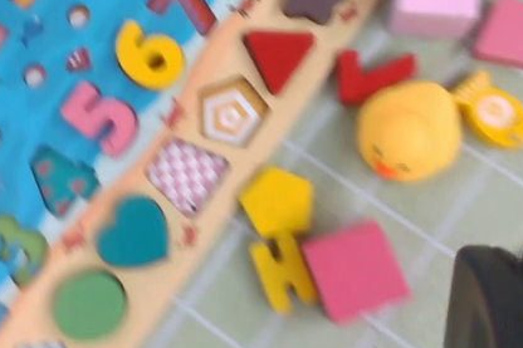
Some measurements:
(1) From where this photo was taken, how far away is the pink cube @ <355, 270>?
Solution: 34 centimetres.
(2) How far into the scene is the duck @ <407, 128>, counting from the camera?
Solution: Estimated at 35 centimetres.
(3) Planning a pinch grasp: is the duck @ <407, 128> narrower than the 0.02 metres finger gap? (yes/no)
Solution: no
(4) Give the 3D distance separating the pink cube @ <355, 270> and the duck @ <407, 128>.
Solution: ~7 centimetres
